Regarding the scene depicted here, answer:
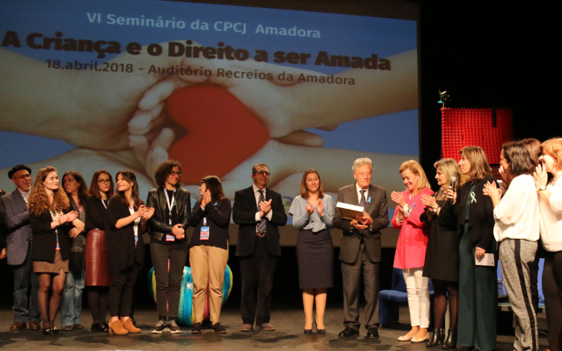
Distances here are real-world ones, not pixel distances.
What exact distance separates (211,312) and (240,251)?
61 centimetres

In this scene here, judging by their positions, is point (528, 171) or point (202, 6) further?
point (202, 6)

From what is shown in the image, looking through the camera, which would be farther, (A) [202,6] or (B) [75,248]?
(A) [202,6]

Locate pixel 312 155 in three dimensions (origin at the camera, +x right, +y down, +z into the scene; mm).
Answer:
(383, -246, 6363)

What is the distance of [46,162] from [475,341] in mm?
4718

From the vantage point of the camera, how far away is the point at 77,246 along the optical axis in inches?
191

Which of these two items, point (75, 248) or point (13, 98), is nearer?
point (75, 248)

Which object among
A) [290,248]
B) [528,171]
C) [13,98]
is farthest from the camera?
[290,248]

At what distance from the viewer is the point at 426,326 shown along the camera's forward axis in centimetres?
439

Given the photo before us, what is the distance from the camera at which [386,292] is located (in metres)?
5.39

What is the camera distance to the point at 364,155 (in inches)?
257

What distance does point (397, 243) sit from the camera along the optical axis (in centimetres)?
462

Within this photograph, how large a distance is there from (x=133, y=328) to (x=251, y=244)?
129 centimetres

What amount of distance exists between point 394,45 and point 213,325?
4166 mm

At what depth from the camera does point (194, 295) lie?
4750mm

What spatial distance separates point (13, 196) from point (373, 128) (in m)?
4.08

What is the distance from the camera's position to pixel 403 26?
6.79m

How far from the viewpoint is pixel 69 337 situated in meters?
4.44

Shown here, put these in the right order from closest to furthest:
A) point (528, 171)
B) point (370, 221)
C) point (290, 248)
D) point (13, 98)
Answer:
1. point (528, 171)
2. point (370, 221)
3. point (13, 98)
4. point (290, 248)

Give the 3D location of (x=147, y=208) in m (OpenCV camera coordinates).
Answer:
(-1.18, 0.29, 4.64)

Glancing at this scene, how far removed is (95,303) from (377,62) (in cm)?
434

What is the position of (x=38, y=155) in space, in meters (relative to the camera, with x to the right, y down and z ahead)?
(-2.70, -0.23, 5.84)

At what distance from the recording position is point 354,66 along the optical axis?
661cm
